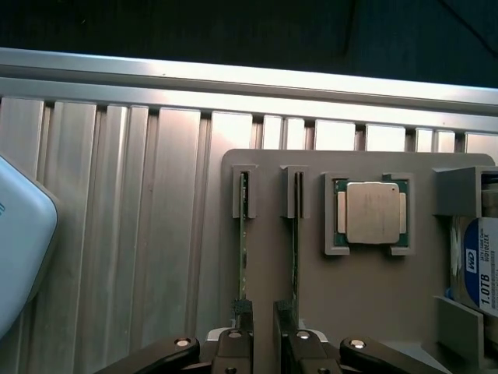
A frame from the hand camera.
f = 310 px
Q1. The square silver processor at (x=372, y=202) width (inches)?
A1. 1.5

